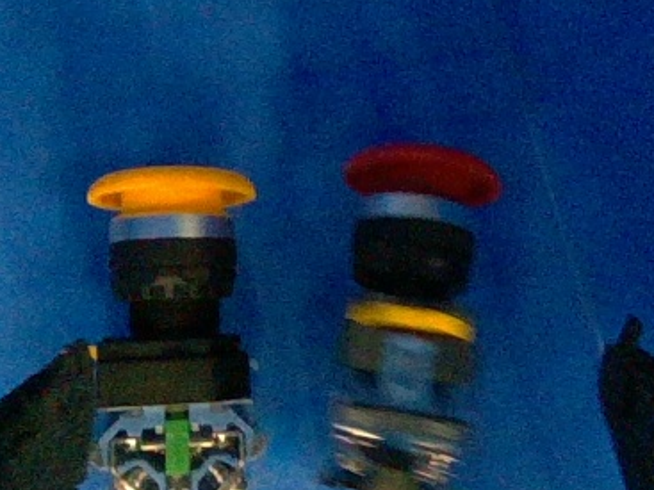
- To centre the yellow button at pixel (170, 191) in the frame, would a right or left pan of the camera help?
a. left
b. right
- a
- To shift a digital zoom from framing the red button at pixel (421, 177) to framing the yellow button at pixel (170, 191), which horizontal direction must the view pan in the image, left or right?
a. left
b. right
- a
